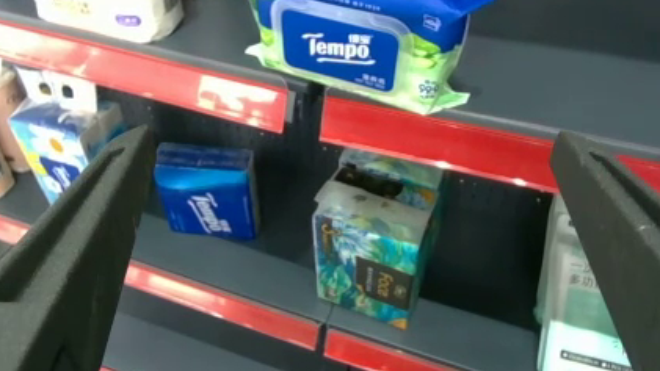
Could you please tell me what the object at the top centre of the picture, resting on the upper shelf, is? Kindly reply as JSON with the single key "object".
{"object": "pack of Tempo wipes"}
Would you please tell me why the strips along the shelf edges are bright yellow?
They're actually red, not yellow.
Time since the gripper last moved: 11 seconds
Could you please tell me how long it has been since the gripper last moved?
It has been 11 seconds since the gripper last moved.
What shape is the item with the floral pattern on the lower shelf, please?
It is a box shape, like an upright rectangular block.
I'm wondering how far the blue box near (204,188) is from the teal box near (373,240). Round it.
0.24 m.
